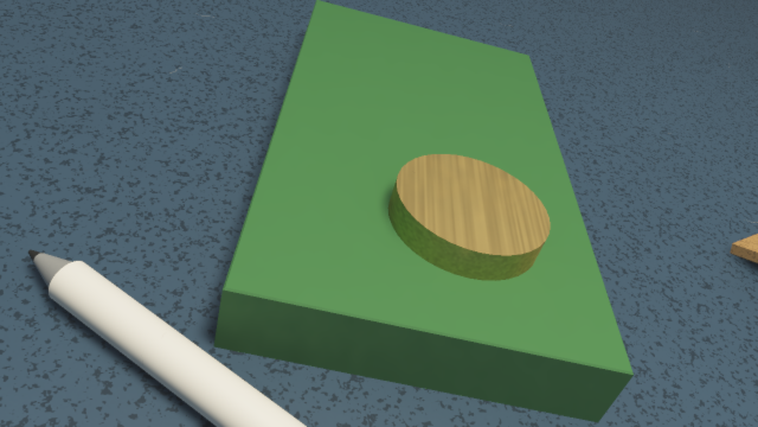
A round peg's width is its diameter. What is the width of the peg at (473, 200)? approx. 48 mm
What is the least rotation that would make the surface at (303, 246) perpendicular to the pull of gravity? approx. 0 deg
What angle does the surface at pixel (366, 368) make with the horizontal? approx. 90 deg
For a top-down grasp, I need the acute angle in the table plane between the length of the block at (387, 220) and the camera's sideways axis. approx. 88 deg
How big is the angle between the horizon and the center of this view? approx. 36 deg
